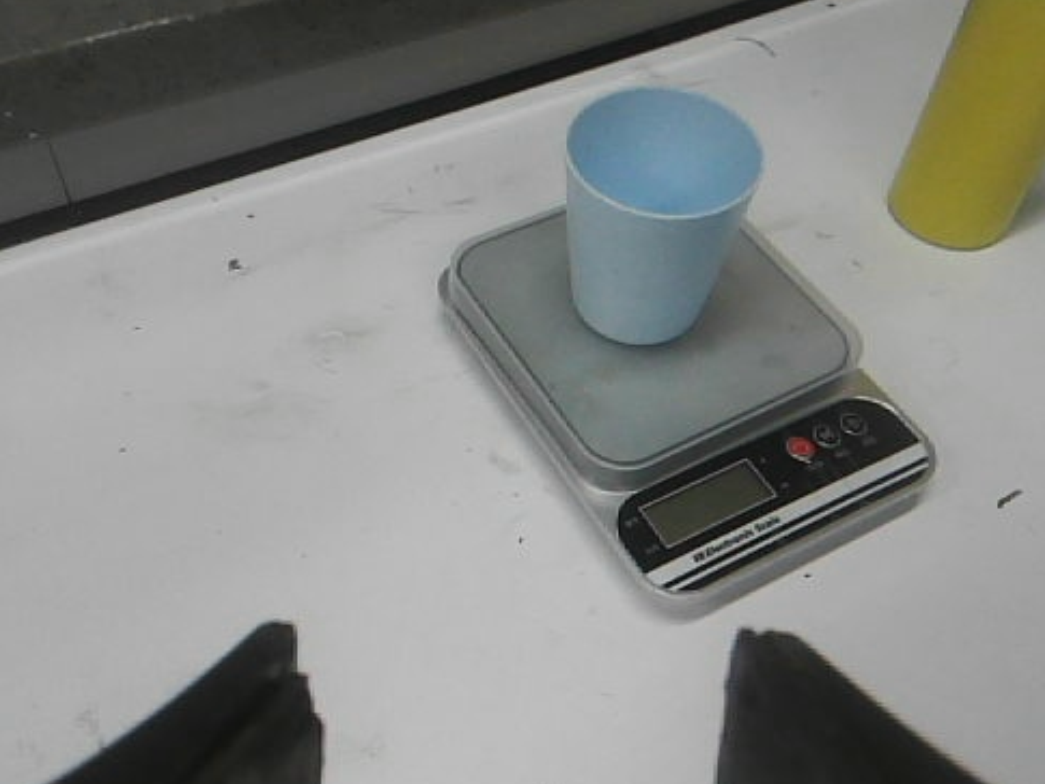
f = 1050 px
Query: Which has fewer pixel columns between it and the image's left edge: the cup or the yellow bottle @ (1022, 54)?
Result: The cup.
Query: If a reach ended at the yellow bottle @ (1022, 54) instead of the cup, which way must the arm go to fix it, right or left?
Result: Left.
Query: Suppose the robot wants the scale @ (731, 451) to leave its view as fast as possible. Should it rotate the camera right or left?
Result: Left.
